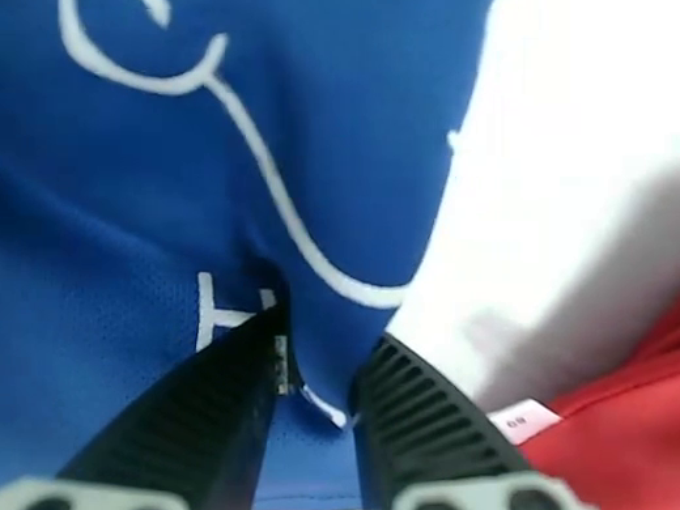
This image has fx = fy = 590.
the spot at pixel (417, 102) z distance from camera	0.11 meters
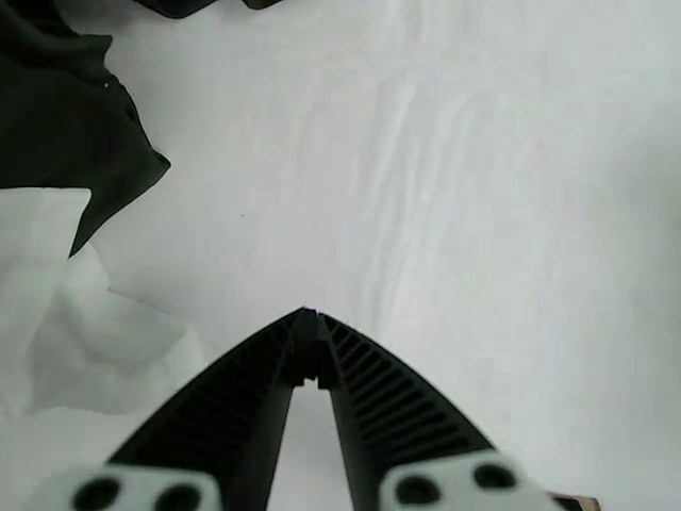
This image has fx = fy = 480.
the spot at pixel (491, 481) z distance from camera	0.08 meters
